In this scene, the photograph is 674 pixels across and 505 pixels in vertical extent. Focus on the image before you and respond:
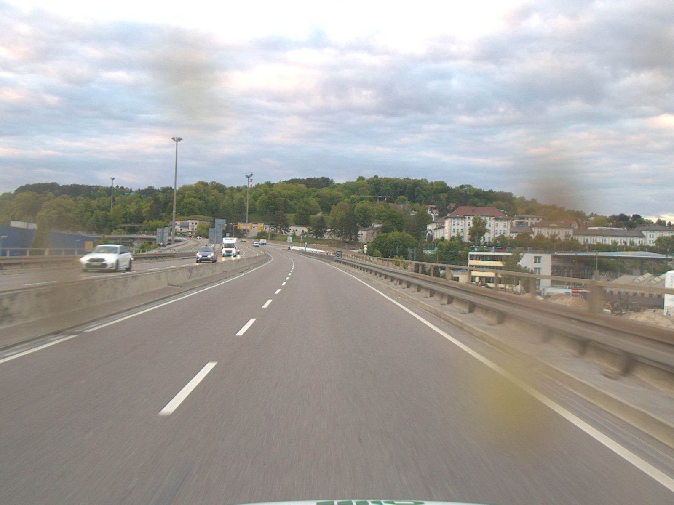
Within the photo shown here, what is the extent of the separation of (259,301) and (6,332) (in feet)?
31.2

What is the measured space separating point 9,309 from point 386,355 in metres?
6.81

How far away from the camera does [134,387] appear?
7509 millimetres

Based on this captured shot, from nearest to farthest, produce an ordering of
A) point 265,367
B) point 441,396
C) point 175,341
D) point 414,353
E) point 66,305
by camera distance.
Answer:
point 441,396 → point 265,367 → point 414,353 → point 175,341 → point 66,305

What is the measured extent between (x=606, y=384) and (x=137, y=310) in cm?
1256

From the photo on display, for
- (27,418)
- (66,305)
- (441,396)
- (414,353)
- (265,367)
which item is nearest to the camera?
(27,418)

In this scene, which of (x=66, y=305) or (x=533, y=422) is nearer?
(x=533, y=422)

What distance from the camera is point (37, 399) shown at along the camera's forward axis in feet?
22.5

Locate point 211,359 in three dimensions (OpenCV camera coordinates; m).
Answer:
(-1.74, 1.42, 9.42)

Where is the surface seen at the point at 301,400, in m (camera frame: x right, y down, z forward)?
(-0.36, 1.43, 6.90)

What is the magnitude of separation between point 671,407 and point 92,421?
510cm

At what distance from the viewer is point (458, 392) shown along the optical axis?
7416mm

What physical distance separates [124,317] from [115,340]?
3.90m

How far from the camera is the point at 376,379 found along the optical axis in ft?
26.5

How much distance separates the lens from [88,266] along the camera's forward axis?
121 feet

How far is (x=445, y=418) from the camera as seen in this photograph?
246 inches

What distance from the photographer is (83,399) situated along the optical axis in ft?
22.6

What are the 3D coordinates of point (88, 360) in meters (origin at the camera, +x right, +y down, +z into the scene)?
(-3.37, 1.40, 9.22)

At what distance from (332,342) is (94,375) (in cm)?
419

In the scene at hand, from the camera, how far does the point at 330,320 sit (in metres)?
15.1

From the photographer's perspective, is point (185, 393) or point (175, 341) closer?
point (185, 393)

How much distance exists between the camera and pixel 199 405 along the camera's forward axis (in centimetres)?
675

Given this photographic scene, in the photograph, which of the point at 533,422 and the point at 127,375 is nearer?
the point at 533,422
